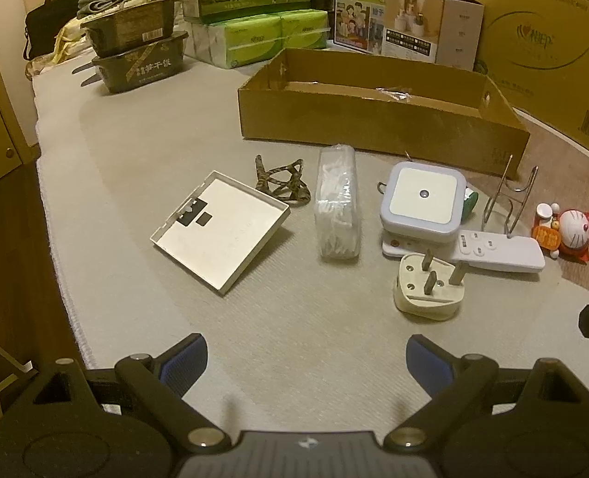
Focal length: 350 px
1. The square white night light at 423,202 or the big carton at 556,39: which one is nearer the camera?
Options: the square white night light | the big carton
the square white night light
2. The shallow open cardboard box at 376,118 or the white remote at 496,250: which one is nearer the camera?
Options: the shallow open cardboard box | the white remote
the white remote
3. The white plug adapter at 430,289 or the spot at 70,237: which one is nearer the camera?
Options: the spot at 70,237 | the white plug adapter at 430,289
the white plug adapter at 430,289
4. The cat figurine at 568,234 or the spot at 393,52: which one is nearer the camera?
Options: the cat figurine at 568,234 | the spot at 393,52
the cat figurine at 568,234
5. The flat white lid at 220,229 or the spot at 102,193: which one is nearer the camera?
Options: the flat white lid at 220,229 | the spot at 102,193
the flat white lid at 220,229
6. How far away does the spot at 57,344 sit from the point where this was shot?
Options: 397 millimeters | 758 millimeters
758 millimeters
